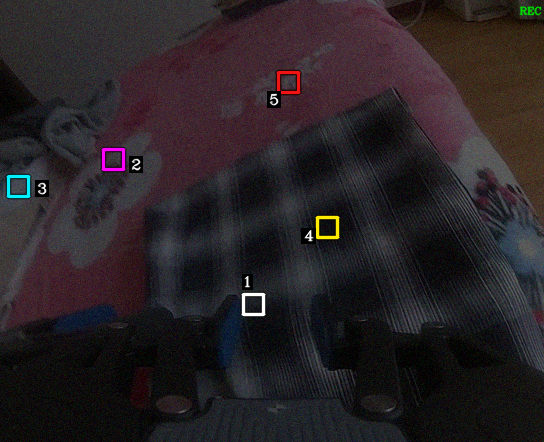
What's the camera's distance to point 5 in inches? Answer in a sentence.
Measured from the camera, point 5 is 15.0 inches away.
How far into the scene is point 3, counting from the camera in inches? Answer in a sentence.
The range from the camera to point 3 is 18.3 inches.
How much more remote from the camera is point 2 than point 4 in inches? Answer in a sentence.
From the viewpoint, point 2 is farther than point 4 by approximately 10.7 inches.
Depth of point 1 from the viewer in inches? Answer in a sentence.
Looking through the camera, point 1 is about 8.7 inches away.
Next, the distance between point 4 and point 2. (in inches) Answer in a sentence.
Measured point to point, point 4 and point 2 are 16.1 inches apart.
